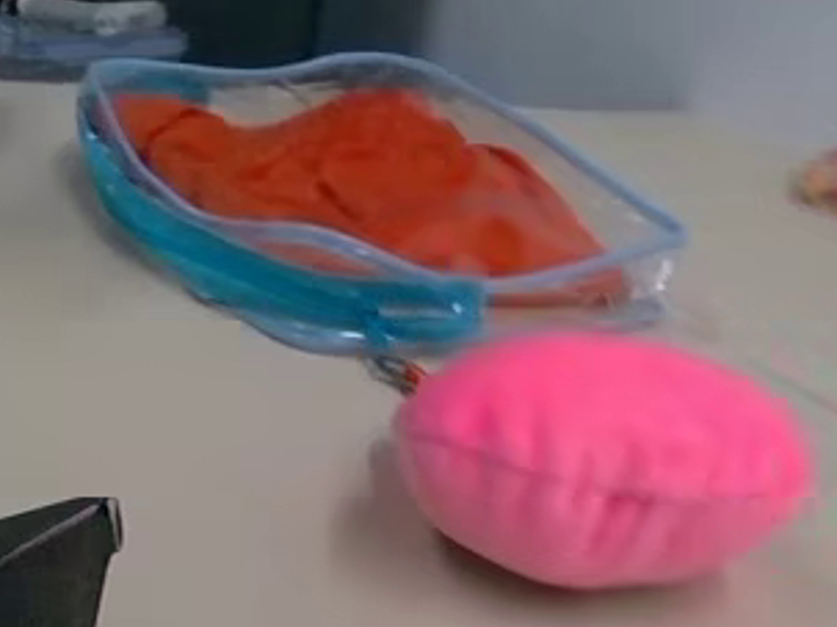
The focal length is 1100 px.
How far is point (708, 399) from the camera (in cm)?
24.0
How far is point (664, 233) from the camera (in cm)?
44.1
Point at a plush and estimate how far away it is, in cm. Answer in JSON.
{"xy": [587, 459], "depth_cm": 22.6}
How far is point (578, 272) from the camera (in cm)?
41.4
